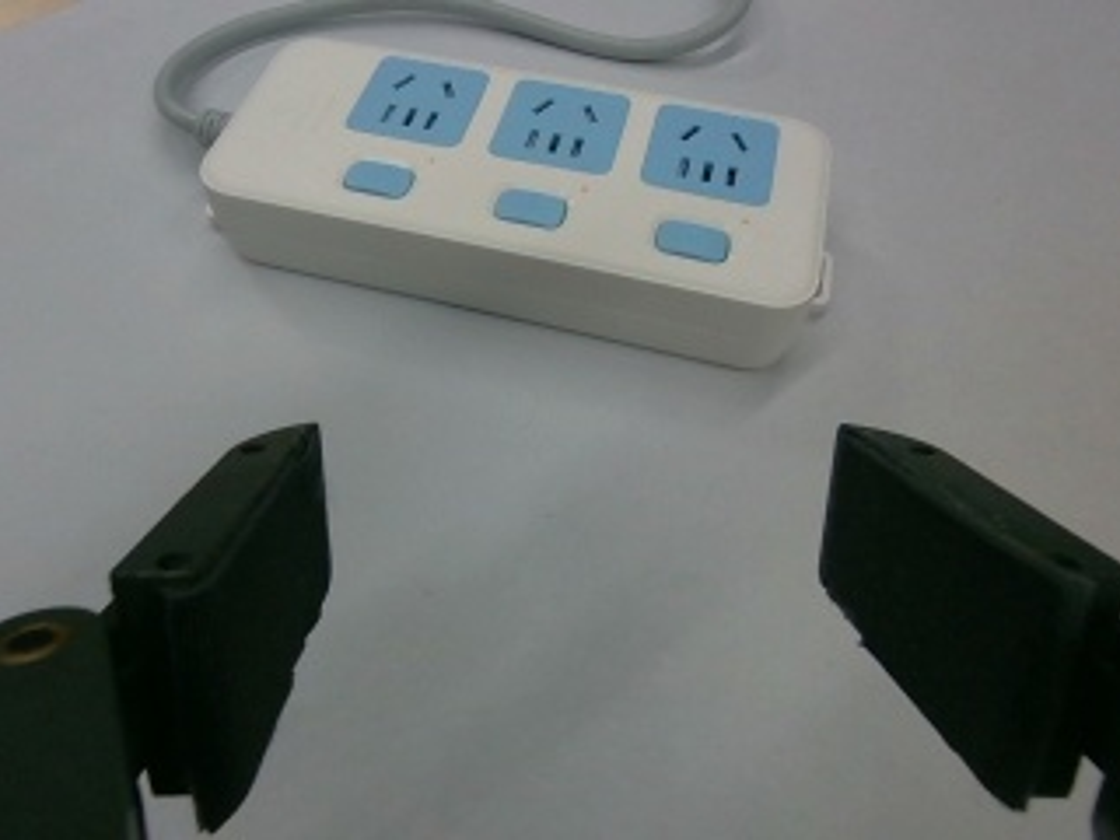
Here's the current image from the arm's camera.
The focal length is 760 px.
how big is the white power strip lengthwise
=> 0.167 metres.
